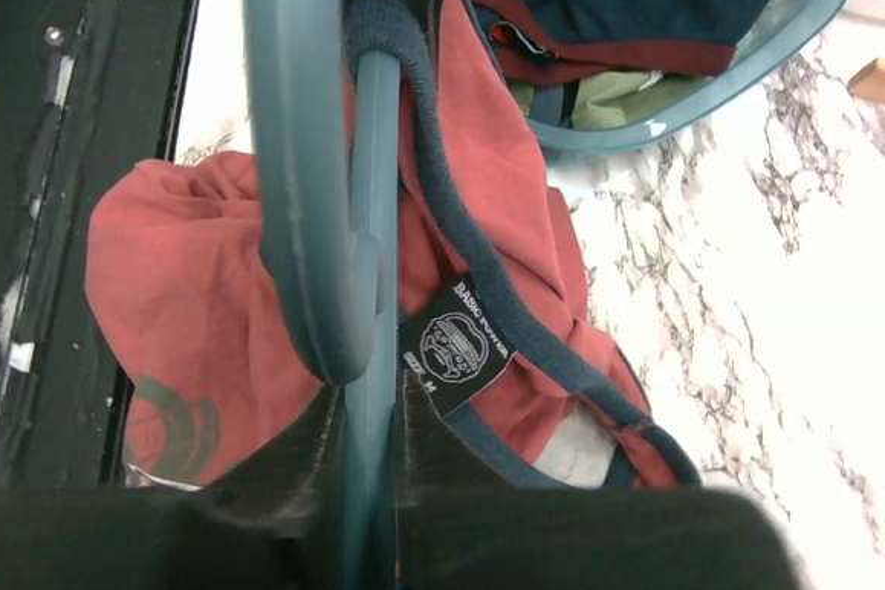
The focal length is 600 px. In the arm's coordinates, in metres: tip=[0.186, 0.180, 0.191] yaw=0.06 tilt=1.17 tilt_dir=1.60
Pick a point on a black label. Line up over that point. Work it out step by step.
Black label: at (451, 344)
Going straight down, the gripper lands at: (375, 385)
Offset right in the picture ≈ 0.030 m
Offset up in the picture ≈ 0.025 m
Picture right, in the arm's axes = (cos(yaw), sin(yaw)) = (cos(0.06), sin(0.06)) = (0.998, 0.060)
Picture up, in the arm's axes = (-sin(yaw), cos(yaw)) = (-0.060, 0.998)
Move = offset right · picture right + offset up · picture up = 0.030 · (0.998, 0.060) + 0.025 · (-0.060, 0.998) = (0.028, 0.027) m
Goal = tip + move = (0.186, 0.180) + (0.028, 0.027) = (0.214, 0.207) m
Distance to move = √(0.028² + 0.027²) = 0.039 m
Lined up before the move (within 0.02 m)? 0.039 ≥ 0.02, so no
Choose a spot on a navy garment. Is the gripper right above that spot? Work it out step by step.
Navy garment: at (648, 3)
Going straight down, the gripper lands at: (375, 385)
Offset right in the picture ≈ 0.160 m
Offset up in the picture ≈ 0.238 m
Picture right, in the arm's axes = (cos(yaw), sin(yaw)) = (cos(0.06), sin(0.06)) = (0.998, 0.060)
Picture up, in the arm's axes = (-sin(yaw), cos(yaw)) = (-0.060, 0.998)
Move = offset right · picture right + offset up · picture up = 0.160 · (0.998, 0.060) + 0.238 · (-0.060, 0.998) = (0.145, 0.247) m
Goal = tip + move = (0.186, 0.180) + (0.145, 0.247) = (0.331, 0.427) m
Distance to move = √(0.145² + 0.247²) = 0.286 m
Lined up (within 0.02 m)? 0.286 ≥ 0.02, so no
